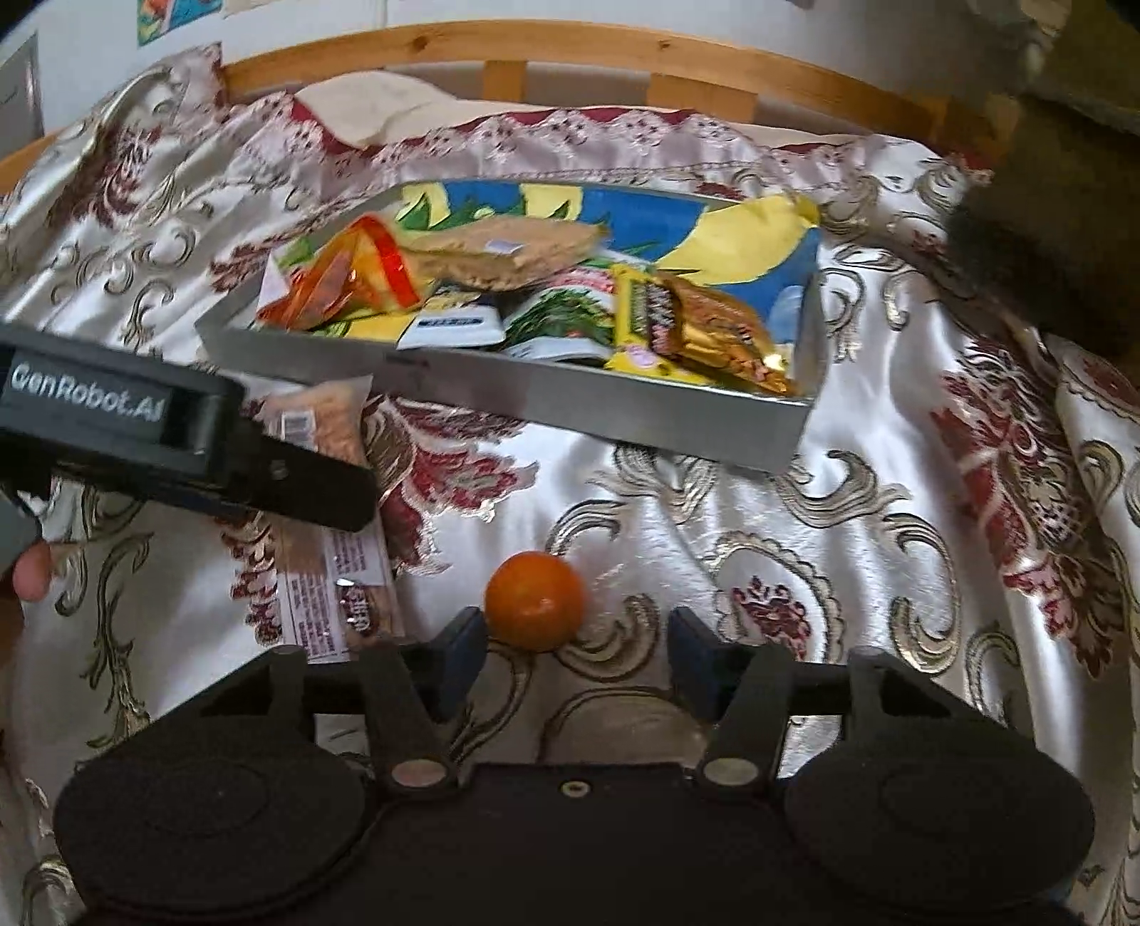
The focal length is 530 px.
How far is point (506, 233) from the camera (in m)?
0.272
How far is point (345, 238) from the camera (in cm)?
26.5
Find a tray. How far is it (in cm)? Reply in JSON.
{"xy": [754, 432], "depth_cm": 19.1}
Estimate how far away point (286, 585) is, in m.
0.150
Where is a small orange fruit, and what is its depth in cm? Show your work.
Location: (536, 596)
Edges: (485, 590), (583, 611)
Size in pixels = sqrt((583 - 485)^2 + (611 - 590)^2) = 100 px
Real size: about 3.3 cm
Depth = focal length * real size / size in pixels = 530 * 3.3 / 100 = 17.5 cm
